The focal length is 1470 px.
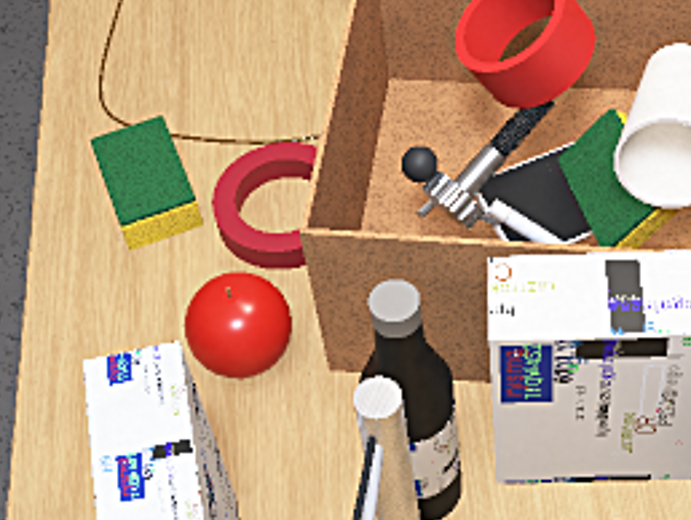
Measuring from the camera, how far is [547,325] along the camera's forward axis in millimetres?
885

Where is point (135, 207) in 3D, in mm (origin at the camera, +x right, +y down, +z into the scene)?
(-166, -41, 1169)

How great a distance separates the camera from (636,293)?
89.2 cm

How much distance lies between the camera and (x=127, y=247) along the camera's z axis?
119.4 cm

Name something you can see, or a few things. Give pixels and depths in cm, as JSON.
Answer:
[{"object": "cup", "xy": [668, 148], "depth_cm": 106.0}, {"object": "sponge", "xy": [606, 191], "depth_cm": 106.7}, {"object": "bottle", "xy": [419, 395], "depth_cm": 89.8}]

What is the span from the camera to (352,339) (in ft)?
3.49

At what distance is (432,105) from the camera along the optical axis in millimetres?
1247

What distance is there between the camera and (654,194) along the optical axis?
1.03m

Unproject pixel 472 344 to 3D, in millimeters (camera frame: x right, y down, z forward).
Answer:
(91, 60, 1043)

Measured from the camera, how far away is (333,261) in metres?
0.99

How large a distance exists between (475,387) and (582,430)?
131 mm

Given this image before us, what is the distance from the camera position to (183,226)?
1190 mm
